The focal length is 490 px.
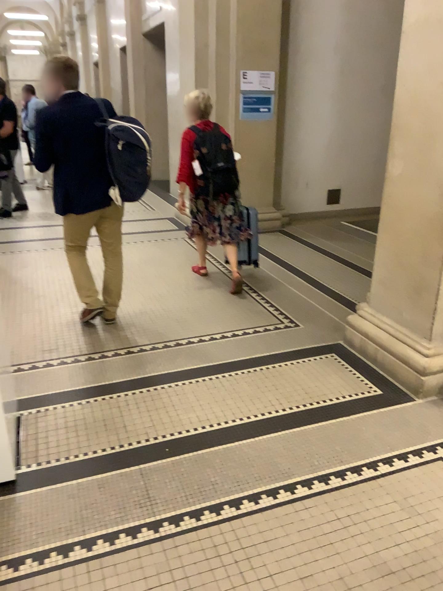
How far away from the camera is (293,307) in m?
3.82

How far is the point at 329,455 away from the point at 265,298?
1.91m

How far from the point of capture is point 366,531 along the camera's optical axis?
1.81 m

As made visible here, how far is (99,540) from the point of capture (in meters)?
1.77

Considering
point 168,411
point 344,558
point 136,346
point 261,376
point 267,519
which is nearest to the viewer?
point 344,558

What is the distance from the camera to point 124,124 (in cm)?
292

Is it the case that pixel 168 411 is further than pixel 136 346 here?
No

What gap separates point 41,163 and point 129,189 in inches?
21.3

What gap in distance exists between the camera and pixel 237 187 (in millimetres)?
4457

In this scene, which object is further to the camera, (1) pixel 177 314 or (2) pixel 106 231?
(1) pixel 177 314

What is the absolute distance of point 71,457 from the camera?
2184 millimetres

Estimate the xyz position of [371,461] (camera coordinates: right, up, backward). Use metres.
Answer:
(0.66, -0.74, -2.17)

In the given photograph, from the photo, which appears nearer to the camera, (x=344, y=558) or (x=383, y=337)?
(x=344, y=558)

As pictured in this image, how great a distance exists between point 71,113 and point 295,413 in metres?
2.16

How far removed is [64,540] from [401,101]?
256cm

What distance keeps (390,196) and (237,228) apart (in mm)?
1534

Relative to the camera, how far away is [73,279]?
3391mm

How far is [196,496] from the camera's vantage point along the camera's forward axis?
1.97 meters

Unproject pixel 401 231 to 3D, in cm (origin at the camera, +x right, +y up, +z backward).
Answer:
(99, 35, -271)

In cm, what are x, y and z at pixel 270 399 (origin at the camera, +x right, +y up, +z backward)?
(25, -56, -263)

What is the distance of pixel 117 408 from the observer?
254 cm

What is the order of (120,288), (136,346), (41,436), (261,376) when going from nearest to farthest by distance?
(41,436) → (261,376) → (136,346) → (120,288)

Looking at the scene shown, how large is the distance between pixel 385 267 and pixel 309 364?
730mm
